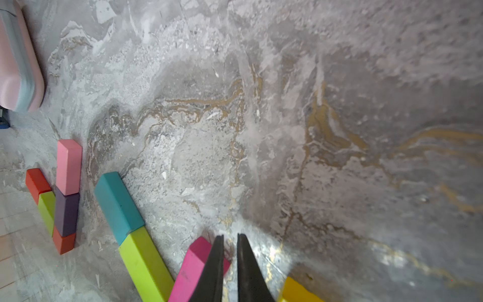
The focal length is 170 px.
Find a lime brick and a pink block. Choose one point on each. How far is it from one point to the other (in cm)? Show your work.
Lime brick: at (151, 278), depth ≈ 13.8 cm
Pink block: at (69, 149), depth ≈ 20.0 cm
Offset across the image ≈ 16.0 cm
Depth offset = 20.0 − 13.8 = 6.2 cm
Straight-line distance = √(offset across the image² + depth offset²) = √(16.0² + 6.2²) = 17.2 cm
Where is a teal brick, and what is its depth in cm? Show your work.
Position in the image: (121, 213)
Opposite edges: (102, 175), (130, 232)
Apparent size = √((130 − 102)² + (232 − 175)²) = 64 px
Real size ≈ 5.9 cm
Distance from the camera = focal length × real size / apparent size = 170 × 5.9 / 64 = 15.7 cm
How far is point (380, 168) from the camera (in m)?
0.076
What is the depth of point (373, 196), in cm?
7.7
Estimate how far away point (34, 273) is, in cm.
36.8
